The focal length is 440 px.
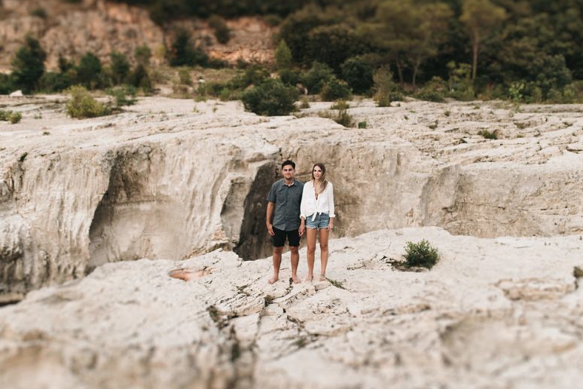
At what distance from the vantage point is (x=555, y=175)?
7.20 metres

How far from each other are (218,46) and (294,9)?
676 cm

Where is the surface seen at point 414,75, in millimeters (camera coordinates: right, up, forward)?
(6154, 5927, 21979)

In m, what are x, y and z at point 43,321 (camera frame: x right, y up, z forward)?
(-2.09, -1.07, 3.72)

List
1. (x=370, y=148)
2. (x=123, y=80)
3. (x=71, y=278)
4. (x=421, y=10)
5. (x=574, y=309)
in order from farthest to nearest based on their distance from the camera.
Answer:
(x=421, y=10), (x=123, y=80), (x=370, y=148), (x=71, y=278), (x=574, y=309)

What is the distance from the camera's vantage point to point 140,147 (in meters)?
7.18

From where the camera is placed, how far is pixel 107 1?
112 feet

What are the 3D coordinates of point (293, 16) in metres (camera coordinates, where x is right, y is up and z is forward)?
(0.13, 11.77, 29.07)

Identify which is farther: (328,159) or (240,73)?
(240,73)

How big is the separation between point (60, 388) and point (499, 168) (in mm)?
6990

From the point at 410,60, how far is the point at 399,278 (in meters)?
20.7

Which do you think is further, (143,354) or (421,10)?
(421,10)

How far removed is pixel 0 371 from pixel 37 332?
0.35m

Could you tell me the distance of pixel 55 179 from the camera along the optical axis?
21.7 feet

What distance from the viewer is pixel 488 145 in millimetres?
8367

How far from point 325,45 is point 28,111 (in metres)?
17.2

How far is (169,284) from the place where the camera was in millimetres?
4813

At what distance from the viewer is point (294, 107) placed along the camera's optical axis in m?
11.2

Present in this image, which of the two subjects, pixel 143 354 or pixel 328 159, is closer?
pixel 143 354

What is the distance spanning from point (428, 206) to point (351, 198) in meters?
1.30

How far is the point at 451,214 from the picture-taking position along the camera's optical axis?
7547 mm

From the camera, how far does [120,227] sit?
22.8ft

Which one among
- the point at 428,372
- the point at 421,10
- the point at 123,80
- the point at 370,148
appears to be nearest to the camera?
the point at 428,372
